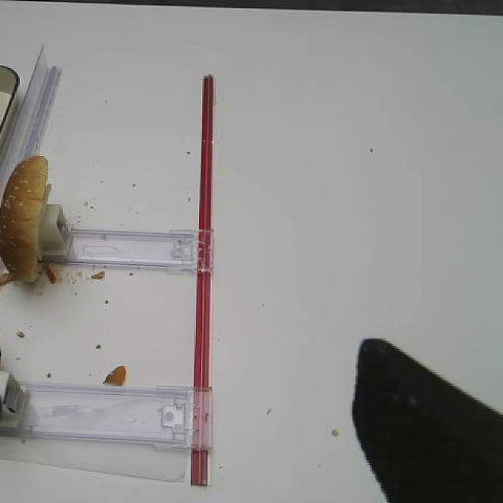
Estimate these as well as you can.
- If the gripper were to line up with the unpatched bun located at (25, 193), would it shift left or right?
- left
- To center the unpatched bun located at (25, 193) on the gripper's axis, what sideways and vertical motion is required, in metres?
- 0.099 m left / 0.026 m down
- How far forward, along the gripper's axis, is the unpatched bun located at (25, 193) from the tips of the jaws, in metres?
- about 0.231 m
